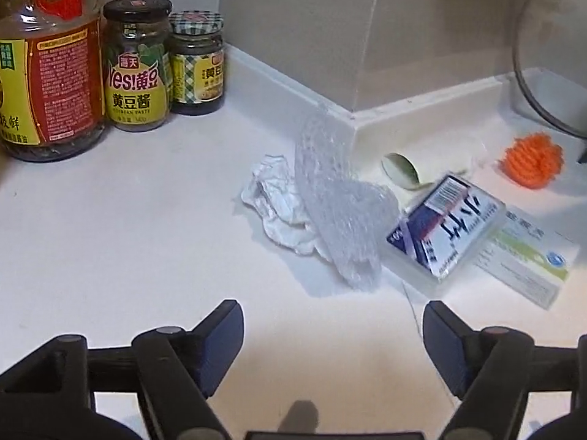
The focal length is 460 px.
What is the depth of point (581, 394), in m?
0.067
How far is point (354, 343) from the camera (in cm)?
27.0
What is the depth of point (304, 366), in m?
0.251
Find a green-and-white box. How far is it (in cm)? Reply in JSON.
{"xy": [528, 258], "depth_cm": 32.4}
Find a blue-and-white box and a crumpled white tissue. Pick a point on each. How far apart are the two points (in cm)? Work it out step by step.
Blue-and-white box: at (445, 230), depth: about 30.6 cm
Crumpled white tissue: at (274, 203), depth: about 32.2 cm
Gap in the image plane: about 12.0 cm
Depth gap = 32.2 - 30.6 = 1.6 cm
Distance = sqrt(gap in the image plane^2 + depth gap^2) = sqrt(12.0^2 + 1.6^2) = 12.1 cm
